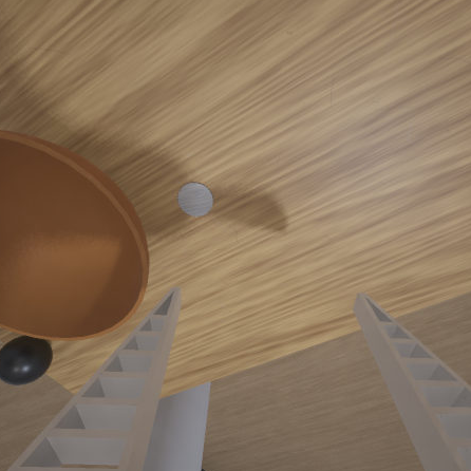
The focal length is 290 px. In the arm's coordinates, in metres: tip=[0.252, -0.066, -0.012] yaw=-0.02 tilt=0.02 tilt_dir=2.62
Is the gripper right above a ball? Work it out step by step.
Ball: at (23, 360)
Spot straight below the gripper: (261, 236)
Offset right in the image ≈ -0.196 m
Offset up in the image ≈ -0.112 m
Image right, in the arm's axes = (cos(yaw), sin(yaw)) = (cos(-0.02), sin(-0.02)) = (1.000, -0.020)
Image up, in the arm's axes = (-sin(yaw), cos(yaw)) = (0.020, 1.000)
Move = offset right * image right + offset up * image up = -0.196 * (1.000, -0.020) + (-0.112) * (0.020, 1.000) = (-0.198, -0.108) m
Target = tip + move = (0.252, -0.066) + (-0.198, -0.108) = (0.054, -0.174) m
Length of the move = sqrt((-0.198)^2 + (-0.108)^2) = 0.226 m
Lined up (within 0.02 m)? 0.226 >= 0.02, so no
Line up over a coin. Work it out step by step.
Coin: at (195, 199)
Spot straight below the gripper: (261, 236)
Offset right in the image ≈ -0.049 m
Offset up in the image ≈ 0.028 m
Image right, in the arm's axes = (cos(yaw), sin(yaw)) = (cos(-0.02), sin(-0.02)) = (1.000, -0.020)
Image up, in the arm's axes = (-sin(yaw), cos(yaw)) = (0.020, 1.000)
Move = offset right * image right + offset up * image up = -0.049 * (1.000, -0.020) + 0.028 * (0.020, 1.000) = (-0.048, 0.029) m
Target = tip + move = (0.252, -0.066) + (-0.048, 0.029) = (0.204, -0.037) m
Length of the move = sqrt((-0.048)^2 + 0.029^2) = 0.056 m
Lined up to begin with (within 0.02 m)? 0.056 >= 0.02, so no
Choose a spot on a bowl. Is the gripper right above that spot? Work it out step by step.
Bowl: at (22, 232)
Spot straight below the gripper: (261, 236)
Offset right in the image ≈ -0.177 m
Offset up in the image ≈ -0.003 m
Image right, in the arm's axes = (cos(yaw), sin(yaw)) = (cos(-0.02), sin(-0.02)) = (1.000, -0.020)
Image up, in the arm's axes = (-sin(yaw), cos(yaw)) = (0.020, 1.000)
Move = offset right * image right + offset up * image up = -0.177 * (1.000, -0.020) + (-0.003) * (0.020, 1.000) = (-0.177, 0.001) m
Target = tip + move = (0.252, -0.066) + (-0.177, 0.001) = (0.075, -0.065) m
Length of the move = sqrt((-0.177)^2 + 0.001^2) = 0.177 m
Lined up (within 0.02 m)? 0.177 >= 0.02, so no
